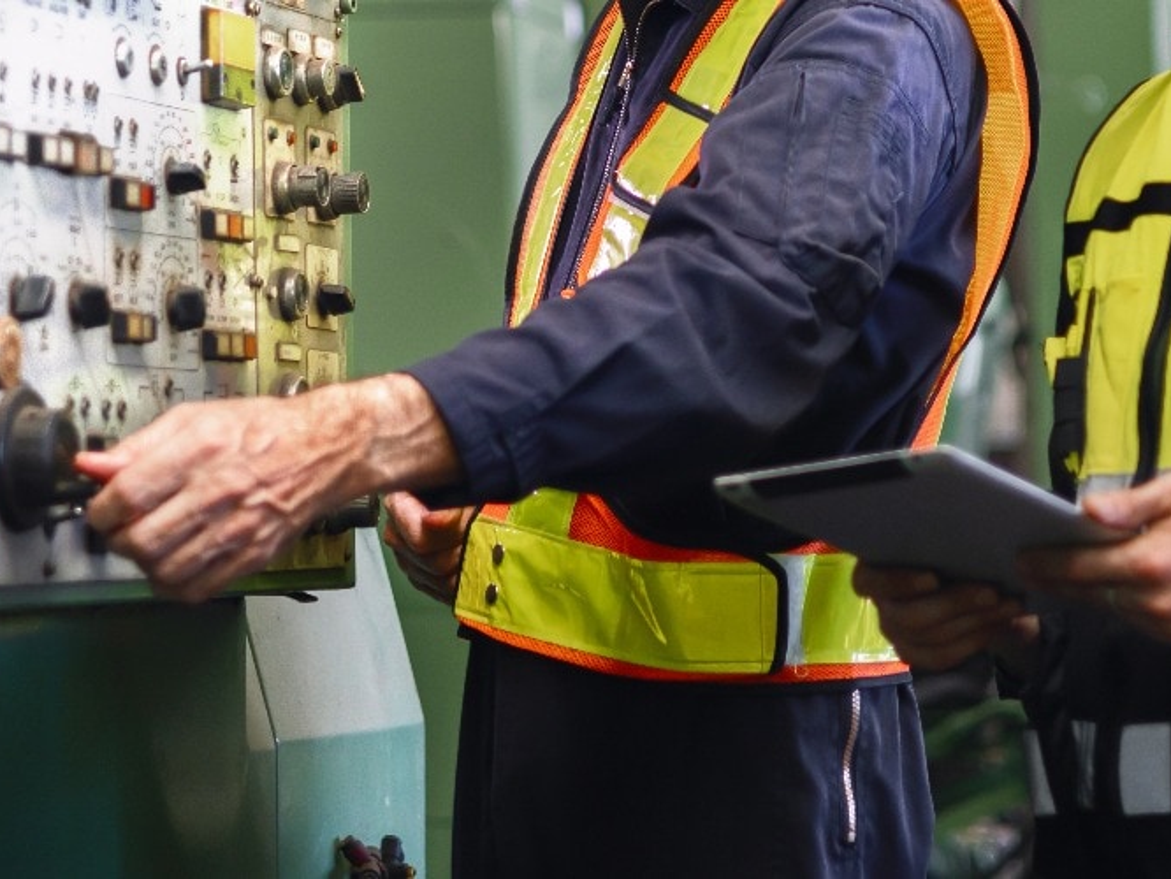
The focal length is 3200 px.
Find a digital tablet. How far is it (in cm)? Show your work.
Position in the image: (916, 510)
Opposite edges: (714, 486), (1122, 535)
Span in pixels = sqrt((1122 - 714)^2 + (535 - 486)^2) = 411 px
Physical span ≈ 24.2 cm
Depth = focal length * physical span / span in pixels = 3200 * 24.2 / 411 = 188.4 cm
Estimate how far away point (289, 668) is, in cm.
266.0
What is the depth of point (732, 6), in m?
2.350
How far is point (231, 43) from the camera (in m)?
2.353
